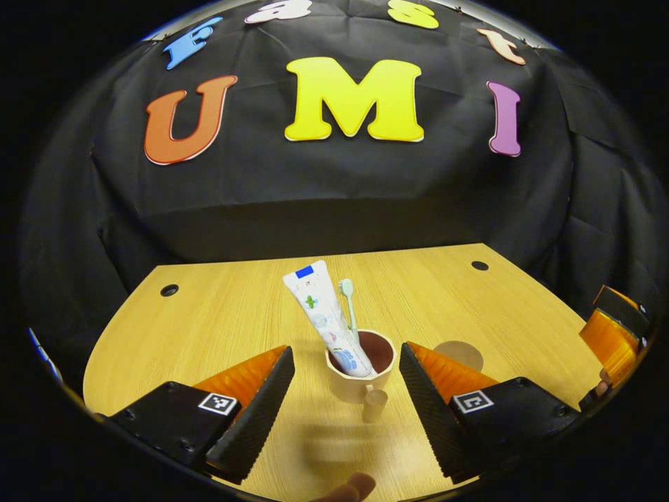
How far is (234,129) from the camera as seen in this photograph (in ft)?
1.320

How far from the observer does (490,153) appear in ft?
1.501

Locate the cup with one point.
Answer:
(351,387)

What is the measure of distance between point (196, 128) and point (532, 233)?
3.543 ft

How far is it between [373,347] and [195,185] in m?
0.536

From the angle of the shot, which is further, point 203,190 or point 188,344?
point 203,190

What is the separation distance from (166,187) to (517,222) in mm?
1040

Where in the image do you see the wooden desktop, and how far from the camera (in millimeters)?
(220,314), 356 millimeters

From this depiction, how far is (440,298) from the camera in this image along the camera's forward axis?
1.255 ft

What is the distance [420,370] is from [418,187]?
52.2cm

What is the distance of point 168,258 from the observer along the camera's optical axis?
53.7 centimetres

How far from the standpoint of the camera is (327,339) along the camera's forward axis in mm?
188

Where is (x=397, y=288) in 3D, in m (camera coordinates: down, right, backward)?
(0.083, 0.124, -0.421)

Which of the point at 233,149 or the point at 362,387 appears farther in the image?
the point at 233,149

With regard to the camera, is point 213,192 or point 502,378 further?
point 213,192

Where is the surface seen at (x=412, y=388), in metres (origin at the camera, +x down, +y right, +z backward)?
(0.092, 0.045, -0.101)

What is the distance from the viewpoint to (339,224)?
1.782 feet

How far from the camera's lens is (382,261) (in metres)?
0.528

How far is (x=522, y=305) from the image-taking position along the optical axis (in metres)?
0.324
